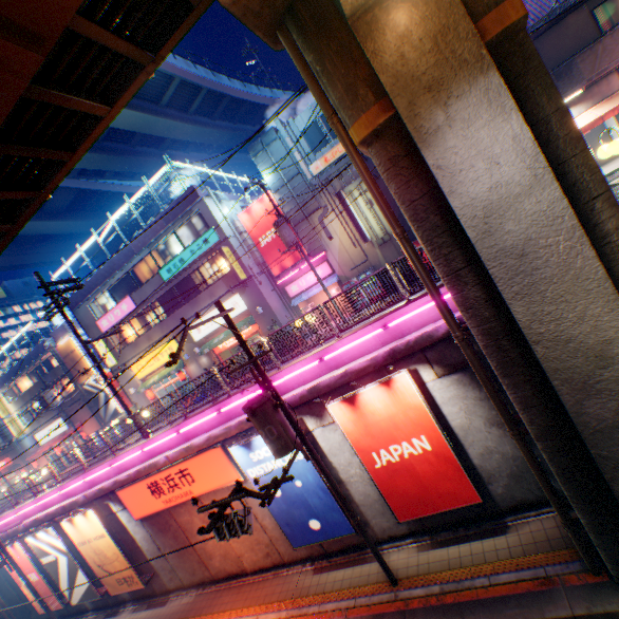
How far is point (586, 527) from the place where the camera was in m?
7.09

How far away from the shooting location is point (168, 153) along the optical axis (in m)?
38.4

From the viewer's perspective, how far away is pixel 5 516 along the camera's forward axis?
19.6 m

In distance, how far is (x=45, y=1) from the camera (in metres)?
4.57

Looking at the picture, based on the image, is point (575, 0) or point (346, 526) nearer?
point (346, 526)

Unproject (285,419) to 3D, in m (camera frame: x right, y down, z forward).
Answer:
(-0.63, 2.94, 8.92)

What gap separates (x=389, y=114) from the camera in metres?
6.28

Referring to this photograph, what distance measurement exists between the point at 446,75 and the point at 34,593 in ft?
88.1

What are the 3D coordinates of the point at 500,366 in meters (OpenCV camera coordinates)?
(3.89, 1.16, 6.81)

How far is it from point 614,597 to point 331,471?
732 centimetres

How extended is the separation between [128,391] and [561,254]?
31.7 metres

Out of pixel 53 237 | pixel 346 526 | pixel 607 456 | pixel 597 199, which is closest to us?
pixel 597 199

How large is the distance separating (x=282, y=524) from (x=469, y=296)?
10.3m

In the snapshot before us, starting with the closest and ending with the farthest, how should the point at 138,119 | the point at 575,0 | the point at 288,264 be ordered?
the point at 575,0 < the point at 288,264 < the point at 138,119

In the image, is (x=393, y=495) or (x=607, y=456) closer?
(x=607, y=456)

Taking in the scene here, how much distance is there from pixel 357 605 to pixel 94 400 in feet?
111

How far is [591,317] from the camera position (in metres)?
5.76

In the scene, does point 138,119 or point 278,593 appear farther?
point 138,119

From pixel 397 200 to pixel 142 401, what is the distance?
95.6 feet

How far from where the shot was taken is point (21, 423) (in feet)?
130

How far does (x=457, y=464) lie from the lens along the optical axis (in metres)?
9.29

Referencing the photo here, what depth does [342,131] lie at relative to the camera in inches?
275

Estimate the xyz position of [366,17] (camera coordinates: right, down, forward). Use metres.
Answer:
(0.95, -4.91, 5.77)
